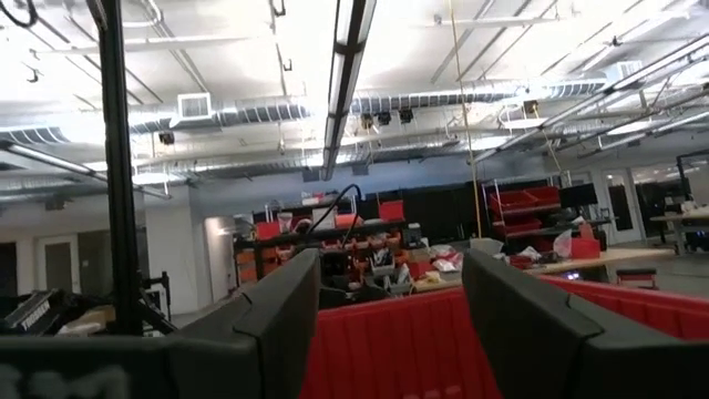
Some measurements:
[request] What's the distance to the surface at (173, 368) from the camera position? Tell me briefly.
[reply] It's roughly 3.6cm from the lens.
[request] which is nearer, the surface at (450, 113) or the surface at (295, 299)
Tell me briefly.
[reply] The surface at (295, 299) is closer to the camera.
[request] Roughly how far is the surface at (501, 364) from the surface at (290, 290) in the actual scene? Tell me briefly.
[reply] Somewhere around 5.2cm.
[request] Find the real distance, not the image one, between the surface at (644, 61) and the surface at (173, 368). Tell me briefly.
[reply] Approximately 534.6cm.
